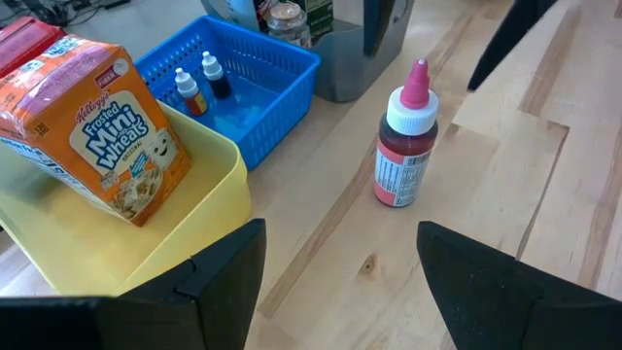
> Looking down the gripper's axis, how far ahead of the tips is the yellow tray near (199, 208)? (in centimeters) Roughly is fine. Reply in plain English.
Close to 7 cm.
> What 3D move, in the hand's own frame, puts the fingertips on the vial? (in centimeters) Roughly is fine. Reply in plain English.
4 cm right, 1 cm up and 8 cm forward from the fingertips.
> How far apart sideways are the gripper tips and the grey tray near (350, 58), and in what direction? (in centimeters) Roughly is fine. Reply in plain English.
2 cm right or so.
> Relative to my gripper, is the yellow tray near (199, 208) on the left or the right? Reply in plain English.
I'm going with left.
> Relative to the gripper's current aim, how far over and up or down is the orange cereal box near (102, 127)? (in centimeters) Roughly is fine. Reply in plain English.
14 cm left and 2 cm up, then it's aligned.
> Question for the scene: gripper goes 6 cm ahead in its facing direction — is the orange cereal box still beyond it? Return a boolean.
true
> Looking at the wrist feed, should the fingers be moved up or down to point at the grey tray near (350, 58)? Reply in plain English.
The answer is up.
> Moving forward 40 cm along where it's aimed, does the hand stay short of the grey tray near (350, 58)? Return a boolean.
false
